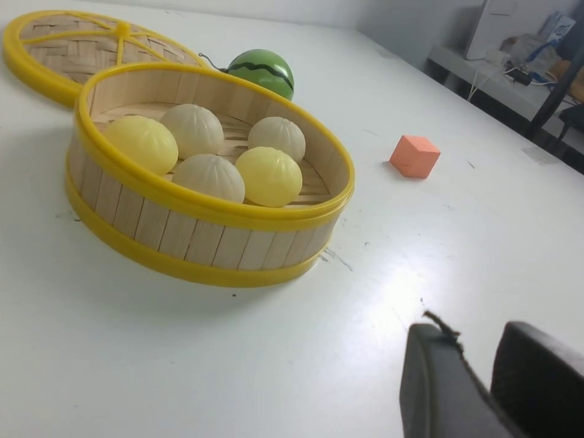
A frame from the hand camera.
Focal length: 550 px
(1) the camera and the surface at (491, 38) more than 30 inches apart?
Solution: yes
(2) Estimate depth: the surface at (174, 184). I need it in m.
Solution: 0.375 metres
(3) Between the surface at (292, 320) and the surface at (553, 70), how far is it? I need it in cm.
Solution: 124.6 centimetres
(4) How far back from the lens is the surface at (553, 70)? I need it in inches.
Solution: 53.8 inches
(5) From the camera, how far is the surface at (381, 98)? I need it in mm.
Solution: 846 millimetres
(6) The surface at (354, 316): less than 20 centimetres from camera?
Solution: no
